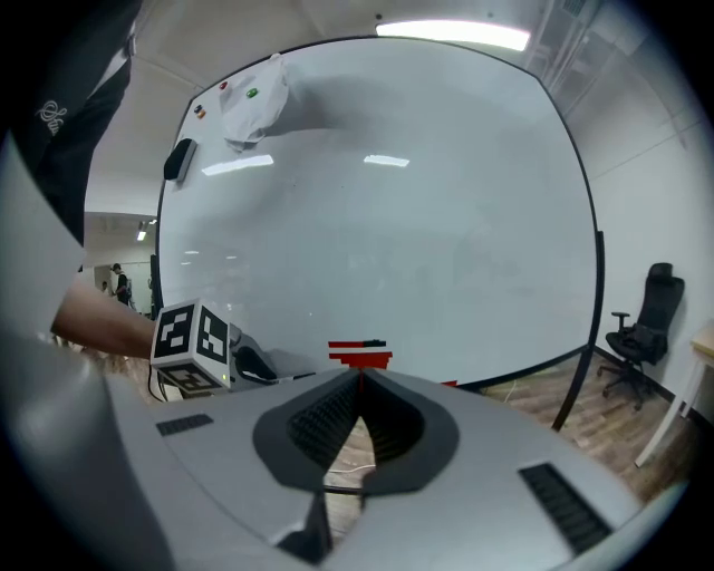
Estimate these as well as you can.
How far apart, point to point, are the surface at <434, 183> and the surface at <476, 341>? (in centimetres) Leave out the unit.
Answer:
27.4
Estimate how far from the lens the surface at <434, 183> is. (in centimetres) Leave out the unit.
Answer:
23.3
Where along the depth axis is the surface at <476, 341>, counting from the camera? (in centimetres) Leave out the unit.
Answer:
24.7
